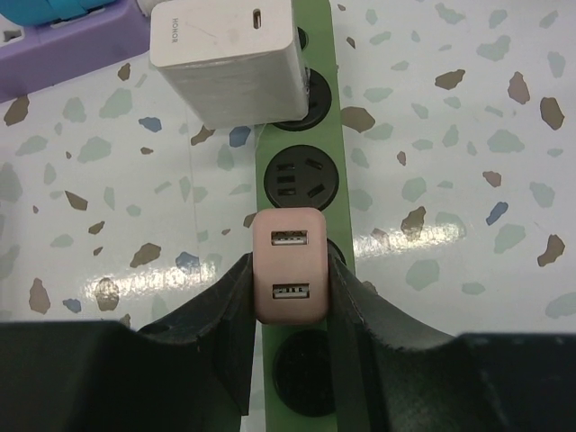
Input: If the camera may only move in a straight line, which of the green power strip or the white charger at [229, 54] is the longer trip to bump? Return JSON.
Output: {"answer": "the green power strip"}
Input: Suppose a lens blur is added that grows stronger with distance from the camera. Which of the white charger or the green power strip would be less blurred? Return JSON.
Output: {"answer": "the white charger"}
